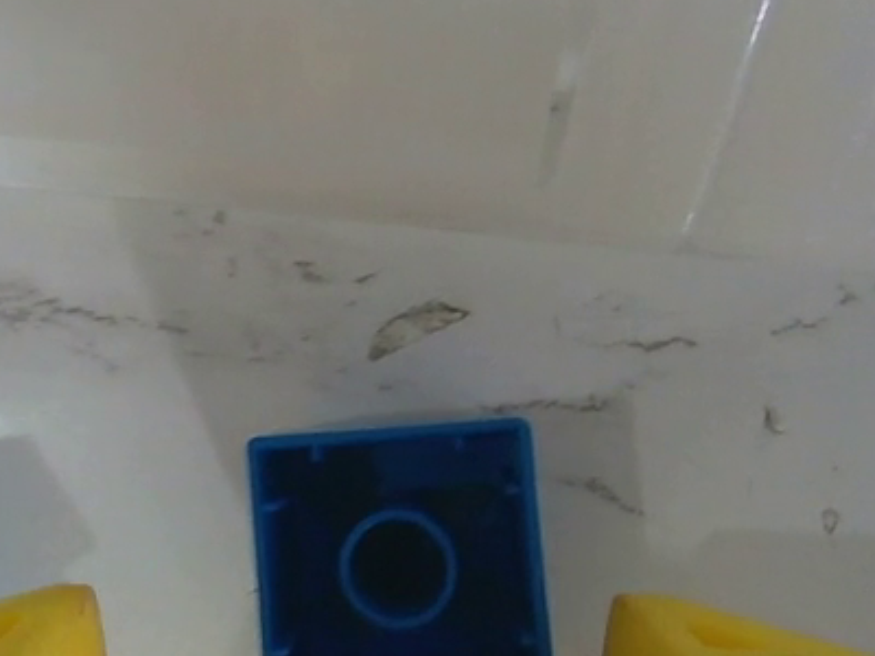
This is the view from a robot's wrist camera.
Query: From the tips of the fingers, how far is it to the upside-down blue brick at <401, 571>?
Result: approx 1 cm
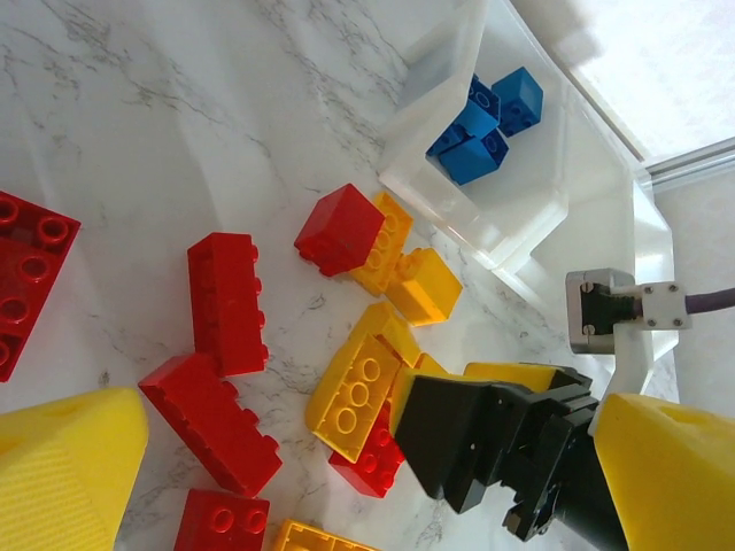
Query: From the tips of the fingers, how far is it to the red bricks at <224, 301>?
Result: approx 12 cm
